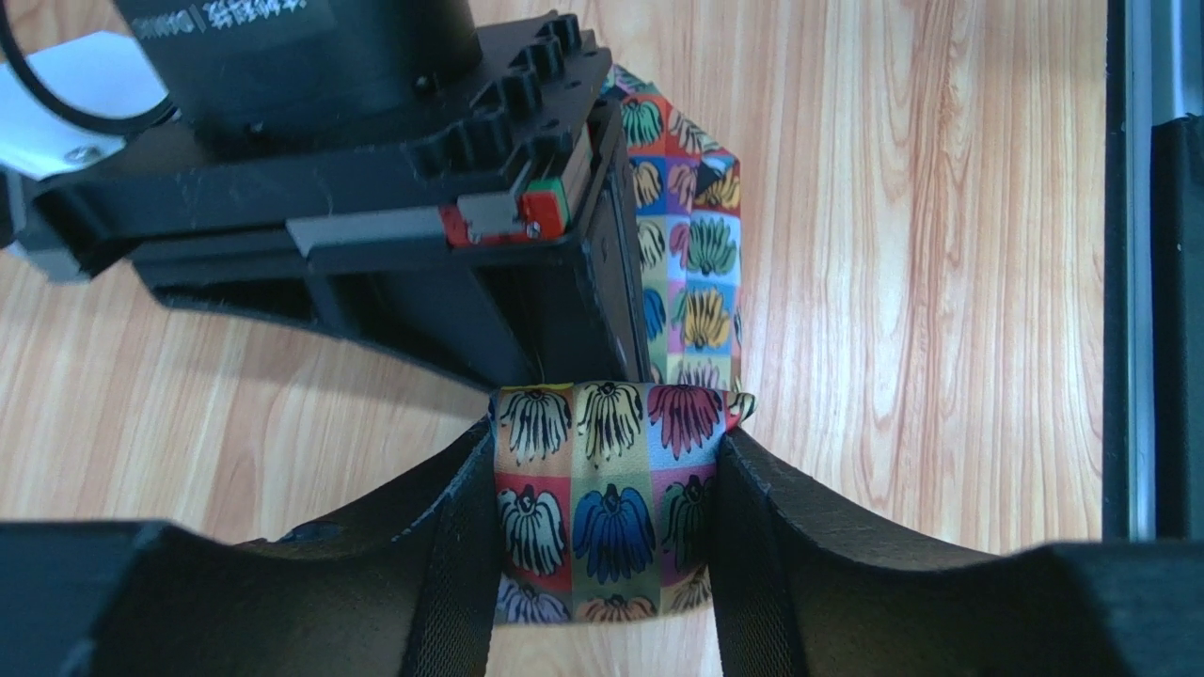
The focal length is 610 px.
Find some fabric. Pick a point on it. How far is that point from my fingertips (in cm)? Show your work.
Where the fingertips would meet: at (607, 422), depth ≈ 14.9 cm
Fabric: at (604, 452), depth ≈ 11.5 cm
Forward = object depth - fingertip depth = 11.5 - 14.9 = -3.4 cm
Right of the fingertips ≈ 0.0 cm
Down from the fingertips ≈ 0.1 cm
Straight-line distance = sqrt(forward^2 + right^2 + down^2) = sqrt((-3.4)^2 + 0.0^2 + 0.1^2) = 3.4 cm
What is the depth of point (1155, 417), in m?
0.201
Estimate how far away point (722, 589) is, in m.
0.112
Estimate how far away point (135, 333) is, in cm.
18.2
